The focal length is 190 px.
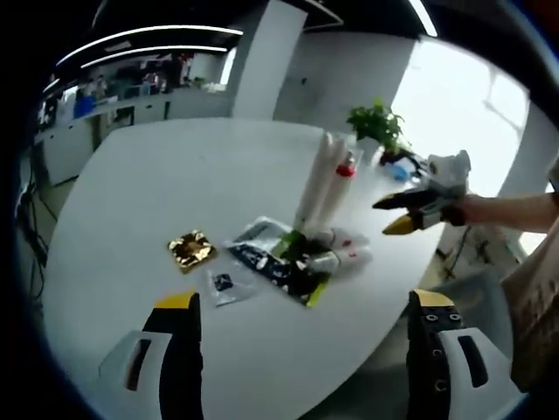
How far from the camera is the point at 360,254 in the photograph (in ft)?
0.953

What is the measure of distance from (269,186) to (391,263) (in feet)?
1.060

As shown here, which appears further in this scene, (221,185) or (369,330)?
(221,185)

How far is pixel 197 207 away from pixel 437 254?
240.4 cm

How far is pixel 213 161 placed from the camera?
0.461 metres

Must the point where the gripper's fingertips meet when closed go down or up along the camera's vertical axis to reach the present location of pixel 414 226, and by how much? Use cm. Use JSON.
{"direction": "up", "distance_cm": 3.4}

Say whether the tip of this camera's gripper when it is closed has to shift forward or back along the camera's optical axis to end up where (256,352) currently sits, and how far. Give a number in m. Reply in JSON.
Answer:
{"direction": "forward", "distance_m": 0.035}

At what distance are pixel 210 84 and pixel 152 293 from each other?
552.6 cm

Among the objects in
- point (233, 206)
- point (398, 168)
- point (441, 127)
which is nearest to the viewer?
point (233, 206)

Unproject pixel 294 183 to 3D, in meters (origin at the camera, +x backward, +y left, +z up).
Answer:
(-0.483, 0.008, 0.084)

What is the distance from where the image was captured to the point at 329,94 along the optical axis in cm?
240.7

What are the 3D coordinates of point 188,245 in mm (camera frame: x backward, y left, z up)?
(-239, 163, -45)

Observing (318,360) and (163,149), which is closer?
(318,360)

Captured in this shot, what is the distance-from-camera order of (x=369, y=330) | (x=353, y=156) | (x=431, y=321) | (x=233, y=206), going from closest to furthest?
(x=431, y=321) < (x=369, y=330) < (x=353, y=156) < (x=233, y=206)

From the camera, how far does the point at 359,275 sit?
293mm

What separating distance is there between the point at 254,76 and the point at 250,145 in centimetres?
225.6

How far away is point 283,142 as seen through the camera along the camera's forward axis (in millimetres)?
759

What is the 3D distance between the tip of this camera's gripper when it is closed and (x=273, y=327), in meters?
0.108

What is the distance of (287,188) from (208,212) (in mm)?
206

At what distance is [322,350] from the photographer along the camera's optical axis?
7.04 inches

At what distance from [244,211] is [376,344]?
31.7 centimetres

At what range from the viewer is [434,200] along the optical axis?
25.4 cm

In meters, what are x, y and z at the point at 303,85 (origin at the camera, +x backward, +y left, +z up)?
(-2.603, -0.099, 2.212)

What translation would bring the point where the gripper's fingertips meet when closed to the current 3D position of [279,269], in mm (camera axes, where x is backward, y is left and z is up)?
(-133, 23, -28)

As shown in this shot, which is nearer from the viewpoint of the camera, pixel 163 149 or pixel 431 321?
pixel 431 321

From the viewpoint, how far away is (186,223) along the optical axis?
0.271 meters

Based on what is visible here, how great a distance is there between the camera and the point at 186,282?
197mm
